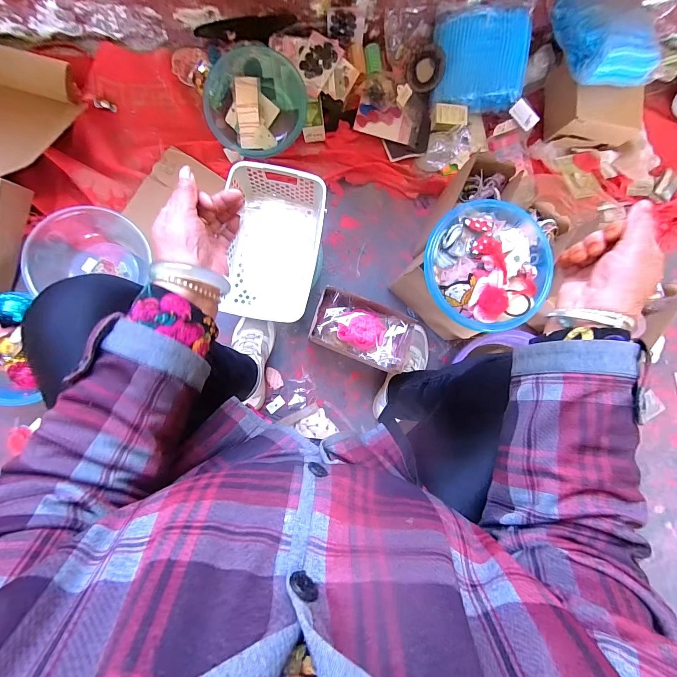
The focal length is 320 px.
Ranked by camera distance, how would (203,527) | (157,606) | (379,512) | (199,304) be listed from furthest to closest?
(199,304), (379,512), (203,527), (157,606)

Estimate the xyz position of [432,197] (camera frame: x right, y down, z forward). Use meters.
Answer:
(0.243, -0.363, 0.834)

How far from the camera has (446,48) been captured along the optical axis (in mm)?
755

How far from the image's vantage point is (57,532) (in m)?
0.212

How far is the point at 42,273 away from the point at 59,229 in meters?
0.099

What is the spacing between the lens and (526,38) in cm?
76.1

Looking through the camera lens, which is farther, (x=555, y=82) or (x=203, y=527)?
(x=555, y=82)

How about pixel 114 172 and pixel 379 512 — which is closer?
pixel 379 512

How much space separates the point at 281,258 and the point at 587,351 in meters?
0.600

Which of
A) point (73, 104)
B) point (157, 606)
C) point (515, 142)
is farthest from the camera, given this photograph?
point (515, 142)

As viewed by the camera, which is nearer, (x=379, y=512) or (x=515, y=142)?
(x=379, y=512)

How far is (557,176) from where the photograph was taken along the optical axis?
839mm

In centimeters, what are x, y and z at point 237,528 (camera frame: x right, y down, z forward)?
(-6.3, 11.9, 20.3)

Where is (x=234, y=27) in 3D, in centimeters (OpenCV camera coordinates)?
(-23.5, -70.5, 73.1)

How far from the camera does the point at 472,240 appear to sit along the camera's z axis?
56.0 centimetres

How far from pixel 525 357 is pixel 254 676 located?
31.5cm

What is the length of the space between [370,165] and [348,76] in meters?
0.214

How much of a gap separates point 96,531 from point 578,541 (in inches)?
13.84

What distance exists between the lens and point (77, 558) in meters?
0.188

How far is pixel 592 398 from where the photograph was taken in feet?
0.894

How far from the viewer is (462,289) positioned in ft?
1.860

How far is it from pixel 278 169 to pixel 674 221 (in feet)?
3.582

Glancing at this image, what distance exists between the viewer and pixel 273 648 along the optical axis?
0.457 feet
